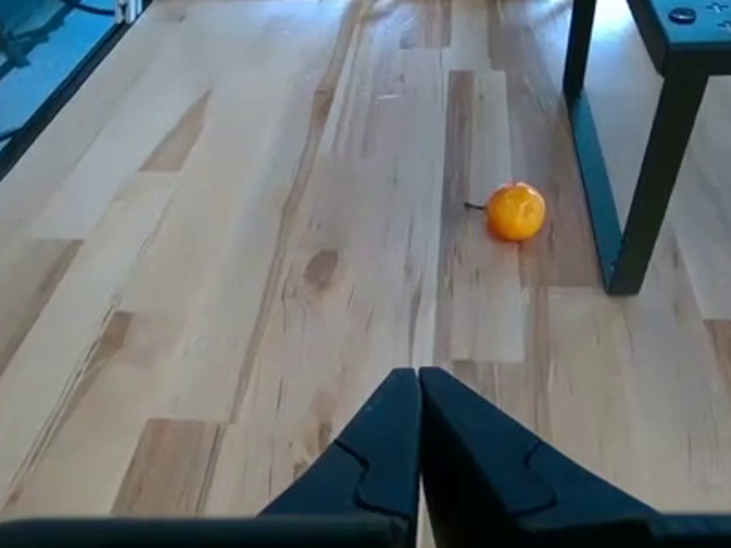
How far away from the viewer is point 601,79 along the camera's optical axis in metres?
0.45

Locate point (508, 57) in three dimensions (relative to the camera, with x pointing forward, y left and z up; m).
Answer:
(0.484, -0.115, 0.174)

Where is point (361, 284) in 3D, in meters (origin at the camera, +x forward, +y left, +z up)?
(0.325, 0.002, -0.006)

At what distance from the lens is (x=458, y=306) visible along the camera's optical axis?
0.31m

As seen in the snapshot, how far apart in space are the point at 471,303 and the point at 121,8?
0.51 meters

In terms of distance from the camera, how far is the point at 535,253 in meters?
0.33

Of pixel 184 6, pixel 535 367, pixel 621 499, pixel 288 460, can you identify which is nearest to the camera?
pixel 621 499

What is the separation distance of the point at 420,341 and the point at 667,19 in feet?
0.56

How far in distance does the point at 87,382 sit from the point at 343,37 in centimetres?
37.4

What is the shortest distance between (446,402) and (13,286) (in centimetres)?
34.0

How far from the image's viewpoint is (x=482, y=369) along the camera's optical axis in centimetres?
28.1

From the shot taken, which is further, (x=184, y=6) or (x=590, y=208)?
(x=184, y=6)

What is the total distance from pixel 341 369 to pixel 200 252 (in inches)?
4.90

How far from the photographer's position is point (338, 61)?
0.50 meters

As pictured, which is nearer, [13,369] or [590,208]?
[13,369]

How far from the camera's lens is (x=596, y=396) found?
0.27 m

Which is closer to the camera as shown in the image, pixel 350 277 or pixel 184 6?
pixel 350 277

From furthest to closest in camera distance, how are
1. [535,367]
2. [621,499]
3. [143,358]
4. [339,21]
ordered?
[339,21]
[143,358]
[535,367]
[621,499]

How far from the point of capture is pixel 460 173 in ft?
1.26

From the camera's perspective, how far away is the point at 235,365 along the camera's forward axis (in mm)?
295

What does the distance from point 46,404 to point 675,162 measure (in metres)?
0.31

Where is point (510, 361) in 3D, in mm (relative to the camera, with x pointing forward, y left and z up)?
(282, -69, -42)

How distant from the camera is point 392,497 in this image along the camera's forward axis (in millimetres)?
60
